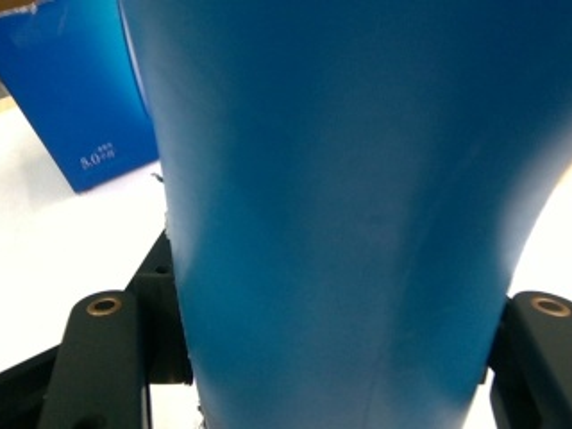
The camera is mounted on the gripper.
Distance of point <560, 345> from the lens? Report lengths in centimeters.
Along the camera's viewing axis, point <560, 345> is 6.6cm out.
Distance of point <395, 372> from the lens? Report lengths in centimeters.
Along the camera's viewing axis, point <395, 372> is 6.7cm out.
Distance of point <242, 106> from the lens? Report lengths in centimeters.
Along the camera's viewing axis, point <242, 106> is 4.4cm out.
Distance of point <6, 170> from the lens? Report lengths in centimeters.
Along the camera's viewing axis, point <6, 170> is 40.8cm out.
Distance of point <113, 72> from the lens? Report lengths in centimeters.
Along the camera's viewing axis, point <113, 72> is 31.4cm out.
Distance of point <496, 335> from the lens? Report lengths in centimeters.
Along the camera's viewing axis, point <496, 335> is 7.9cm out.
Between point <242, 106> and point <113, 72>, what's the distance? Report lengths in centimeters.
distance from point <242, 106> to point <113, 72> is roughly 32.1cm
